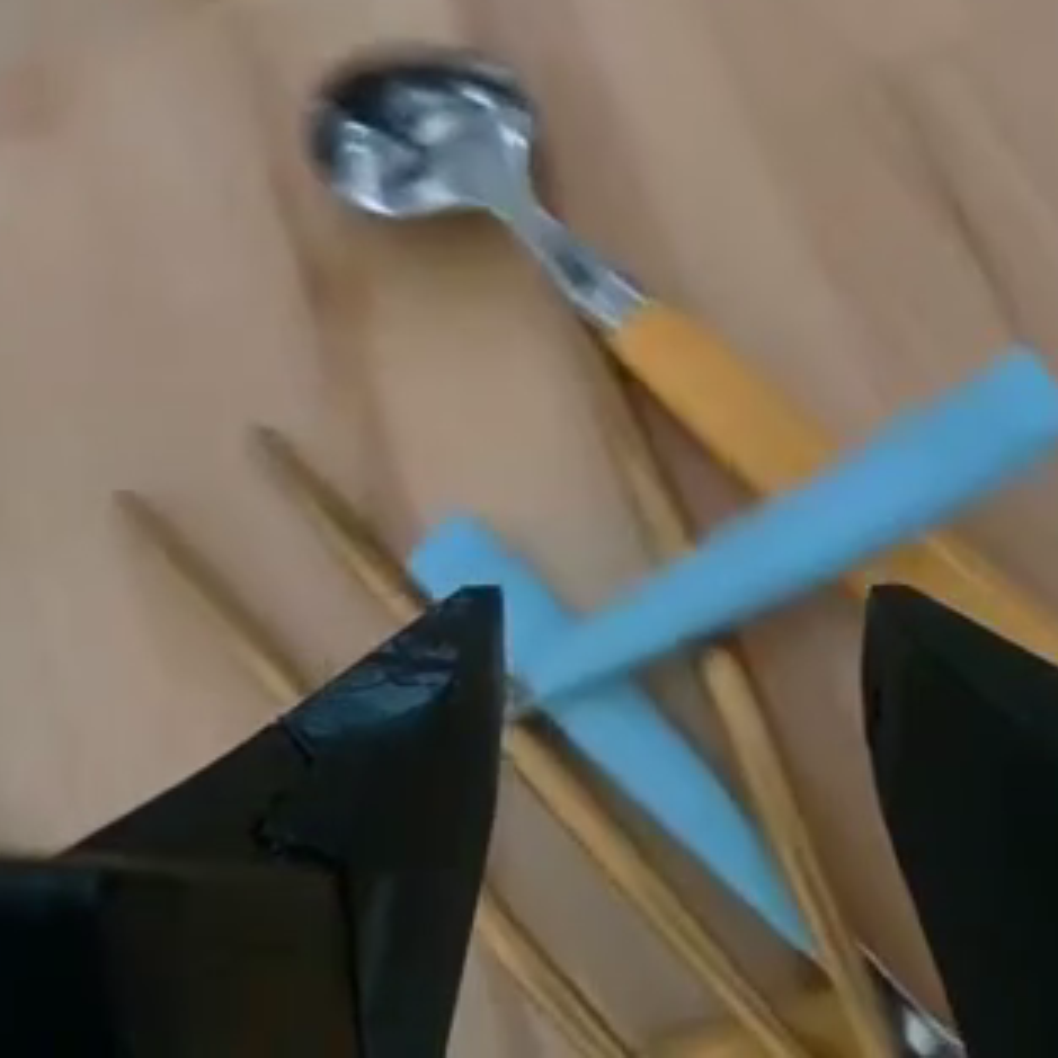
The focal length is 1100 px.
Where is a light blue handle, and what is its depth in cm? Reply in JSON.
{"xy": [968, 437], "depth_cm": 14.8}
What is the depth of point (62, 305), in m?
0.235
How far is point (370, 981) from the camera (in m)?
0.064
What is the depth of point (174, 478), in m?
0.214
